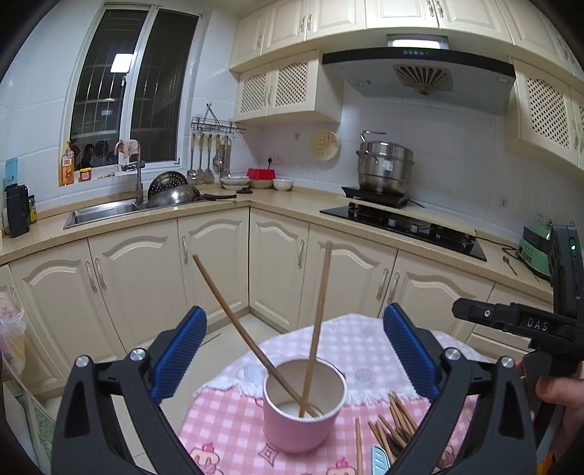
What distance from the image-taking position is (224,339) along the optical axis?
1225mm

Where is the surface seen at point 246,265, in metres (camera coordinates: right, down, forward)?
(-0.291, 0.123, 1.336)

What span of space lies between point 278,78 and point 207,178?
882 millimetres

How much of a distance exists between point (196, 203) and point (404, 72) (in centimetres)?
121.3

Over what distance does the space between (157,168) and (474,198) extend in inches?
78.29

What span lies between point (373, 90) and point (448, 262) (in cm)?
107.5

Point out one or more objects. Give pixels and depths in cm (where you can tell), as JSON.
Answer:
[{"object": "pink cup", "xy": [303, 420], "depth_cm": 14.5}, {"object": "sink", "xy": [102, 215]}, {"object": "pink checked tablecloth", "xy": [226, 420], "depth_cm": 21.3}, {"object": "steel pot", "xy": [385, 164], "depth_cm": 91.0}, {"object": "hob", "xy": [402, 223], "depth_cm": 84.1}]

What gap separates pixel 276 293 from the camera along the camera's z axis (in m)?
1.250

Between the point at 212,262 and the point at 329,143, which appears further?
the point at 329,143

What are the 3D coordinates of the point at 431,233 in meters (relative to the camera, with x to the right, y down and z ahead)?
(0.619, -0.051, 0.878)

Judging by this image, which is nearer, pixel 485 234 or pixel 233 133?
pixel 485 234

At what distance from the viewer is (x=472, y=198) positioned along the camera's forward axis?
3.101 ft

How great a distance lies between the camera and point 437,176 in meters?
1.057

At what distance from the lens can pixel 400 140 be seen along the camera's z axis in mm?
1140

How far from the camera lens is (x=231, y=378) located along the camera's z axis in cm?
28.1

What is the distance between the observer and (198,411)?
0.216 meters

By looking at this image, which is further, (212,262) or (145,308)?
(212,262)

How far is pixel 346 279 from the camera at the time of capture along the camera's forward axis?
3.070 ft
